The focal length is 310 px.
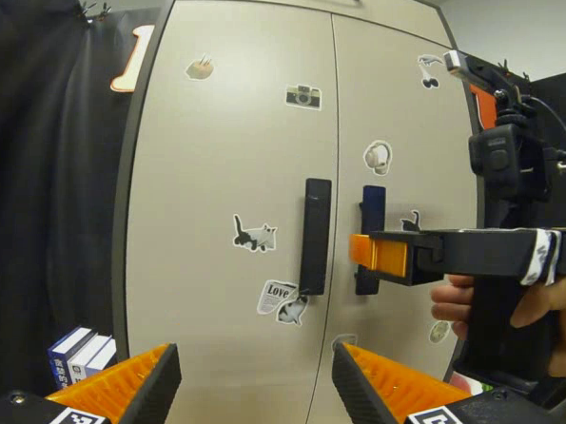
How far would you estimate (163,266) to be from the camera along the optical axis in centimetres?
31.6

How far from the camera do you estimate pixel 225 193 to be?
0.333 meters

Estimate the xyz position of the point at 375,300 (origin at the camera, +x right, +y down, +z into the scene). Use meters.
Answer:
(0.121, 0.129, 0.365)

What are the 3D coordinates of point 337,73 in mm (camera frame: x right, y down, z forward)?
(78, -213, 372)

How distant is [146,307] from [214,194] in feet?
0.560

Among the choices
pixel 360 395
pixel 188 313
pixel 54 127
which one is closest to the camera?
pixel 360 395

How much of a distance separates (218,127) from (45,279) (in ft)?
2.276

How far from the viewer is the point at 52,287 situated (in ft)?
2.066

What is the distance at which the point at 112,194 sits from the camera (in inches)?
27.59

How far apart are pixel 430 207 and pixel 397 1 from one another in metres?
0.447

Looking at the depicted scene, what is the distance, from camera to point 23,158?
1.710 ft

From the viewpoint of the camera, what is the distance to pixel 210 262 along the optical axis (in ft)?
1.075

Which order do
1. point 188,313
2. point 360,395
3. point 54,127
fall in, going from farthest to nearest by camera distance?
point 54,127 → point 188,313 → point 360,395

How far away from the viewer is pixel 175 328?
31.7 centimetres

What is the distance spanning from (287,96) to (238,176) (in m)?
0.132

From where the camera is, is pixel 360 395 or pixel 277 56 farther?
pixel 277 56

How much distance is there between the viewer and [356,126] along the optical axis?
1.215 feet

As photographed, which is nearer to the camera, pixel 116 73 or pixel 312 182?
pixel 312 182

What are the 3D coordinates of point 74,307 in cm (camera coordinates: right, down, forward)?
(-56.4, 30.0, 65.2)

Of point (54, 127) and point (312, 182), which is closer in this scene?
point (312, 182)

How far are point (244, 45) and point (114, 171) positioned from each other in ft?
1.783

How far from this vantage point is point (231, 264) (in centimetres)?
33.2

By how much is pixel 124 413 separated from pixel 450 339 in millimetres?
477
